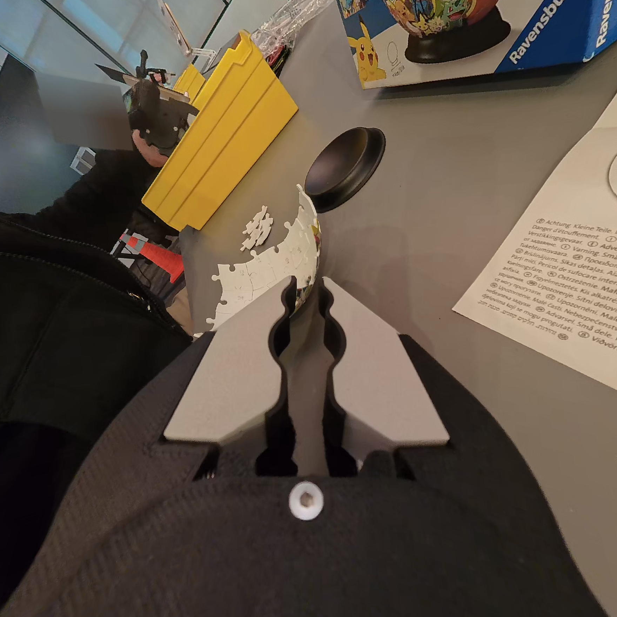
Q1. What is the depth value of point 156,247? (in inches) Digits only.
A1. 112.5

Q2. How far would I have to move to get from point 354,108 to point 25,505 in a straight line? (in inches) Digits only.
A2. 17.1

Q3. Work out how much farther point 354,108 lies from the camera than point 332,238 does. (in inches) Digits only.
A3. 2.6

